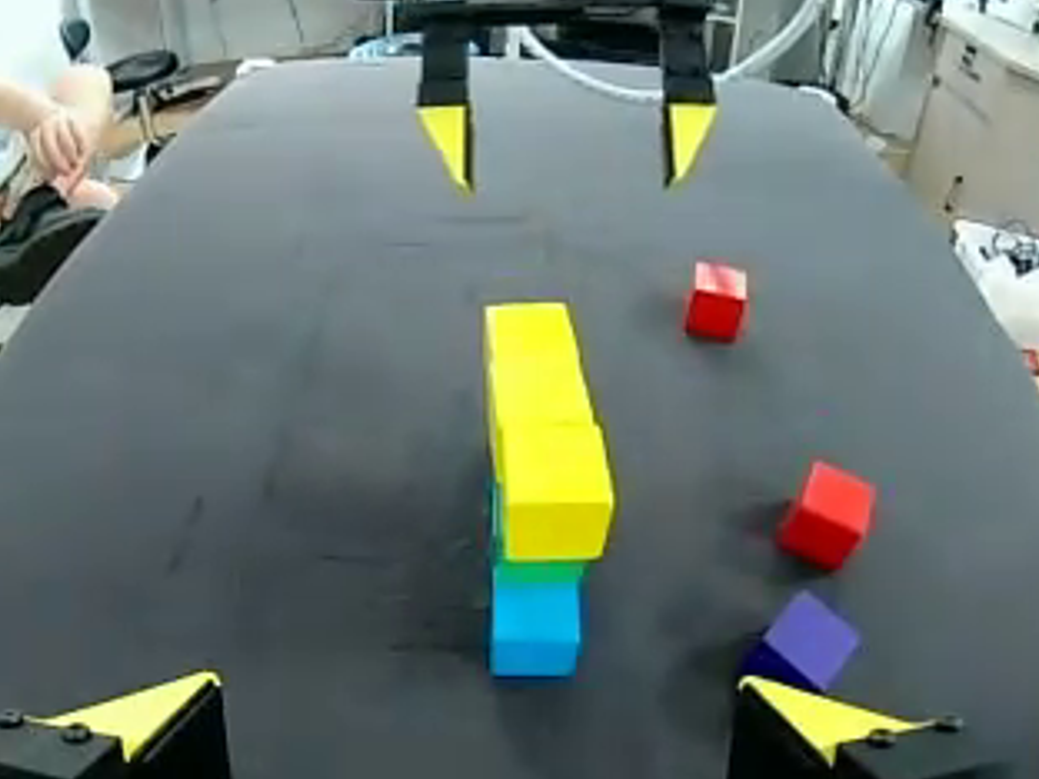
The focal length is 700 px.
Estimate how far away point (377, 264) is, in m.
0.43
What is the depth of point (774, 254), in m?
0.44
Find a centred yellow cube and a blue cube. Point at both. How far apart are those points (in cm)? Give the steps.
Centred yellow cube: at (551, 467), depth ≈ 20.4 cm
Blue cube: at (534, 634), depth ≈ 23.1 cm
Difference across the image ≈ 5.8 cm
Depth difference = 23.1 − 20.4 = 2.7 cm
Straight-line distance = √(difference across the image² + depth difference²) = √(5.8² + 2.7²) = 6.4 cm
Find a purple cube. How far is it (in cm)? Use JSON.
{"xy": [810, 647], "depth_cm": 22.4}
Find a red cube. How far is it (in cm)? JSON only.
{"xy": [830, 514], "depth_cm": 26.3}
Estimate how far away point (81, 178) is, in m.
0.95
